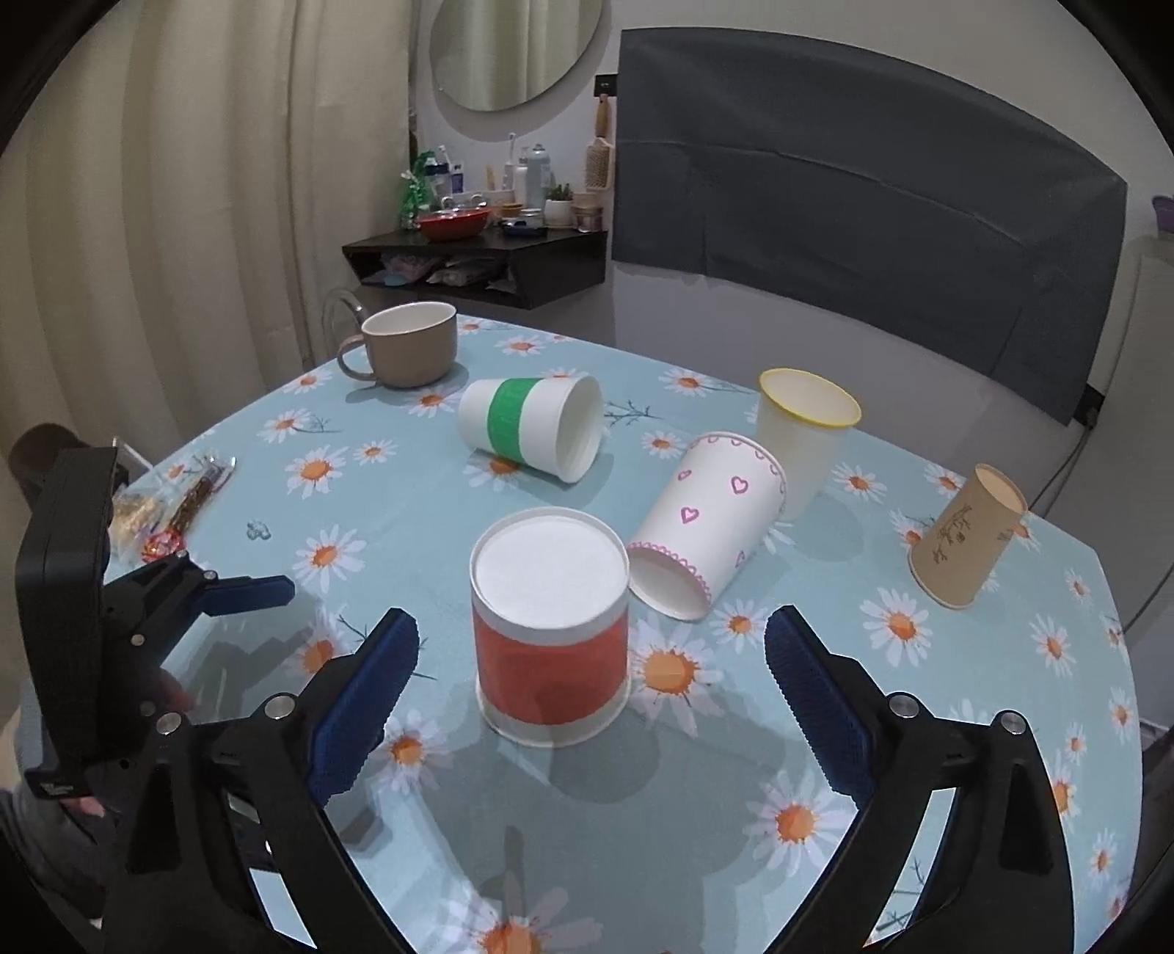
direction to move the brown paper cup at (952, 561) to reach the heart-patterned cup at (711, 518), left or right: left
Considering only the image's vertical axis, the way the brown paper cup at (952, 561) lies from the yellow-rimmed cup at (805, 412) is down.
In the camera's frame, moving the heart-patterned cup at (711, 518) to where the yellow-rimmed cup at (805, 412) is takes 8 centimetres to the right, 6 centimetres up and 4 centimetres forward.
